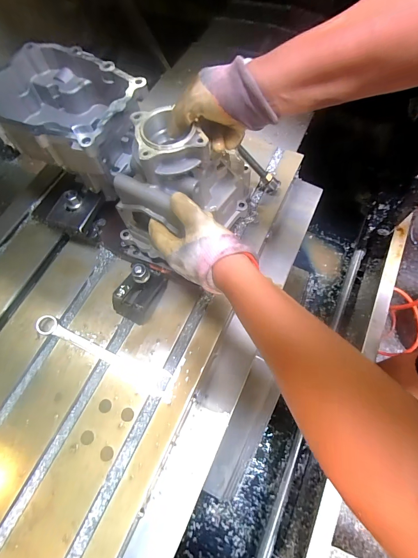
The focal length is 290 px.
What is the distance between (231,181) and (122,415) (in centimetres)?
43.0

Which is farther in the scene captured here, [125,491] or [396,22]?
[125,491]

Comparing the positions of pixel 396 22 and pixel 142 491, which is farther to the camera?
pixel 142 491

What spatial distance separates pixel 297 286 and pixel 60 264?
667mm

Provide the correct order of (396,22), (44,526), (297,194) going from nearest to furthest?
(396,22) → (44,526) → (297,194)

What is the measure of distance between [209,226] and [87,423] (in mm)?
387

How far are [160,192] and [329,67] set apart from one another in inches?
9.32

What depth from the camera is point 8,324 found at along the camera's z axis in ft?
1.754

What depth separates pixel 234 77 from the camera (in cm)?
32.0

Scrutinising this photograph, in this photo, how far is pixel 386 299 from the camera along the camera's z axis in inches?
30.07

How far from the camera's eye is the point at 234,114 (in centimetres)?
34.2

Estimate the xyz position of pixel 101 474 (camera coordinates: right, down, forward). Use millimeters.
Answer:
(-168, 306, 455)

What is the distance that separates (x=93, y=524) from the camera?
16.99 inches

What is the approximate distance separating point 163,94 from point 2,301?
2.458 feet

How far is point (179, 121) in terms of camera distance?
37.0cm

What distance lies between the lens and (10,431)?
0.479m

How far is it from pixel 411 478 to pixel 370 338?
603 millimetres

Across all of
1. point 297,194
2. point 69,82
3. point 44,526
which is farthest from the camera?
point 297,194

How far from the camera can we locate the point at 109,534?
42.7cm

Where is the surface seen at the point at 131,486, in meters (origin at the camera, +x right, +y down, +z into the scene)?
(-0.120, 0.319, 0.448)

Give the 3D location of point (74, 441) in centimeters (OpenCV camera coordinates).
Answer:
(-21.6, 26.2, 46.9)

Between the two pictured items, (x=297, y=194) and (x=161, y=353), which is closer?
(x=161, y=353)

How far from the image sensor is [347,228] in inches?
46.27
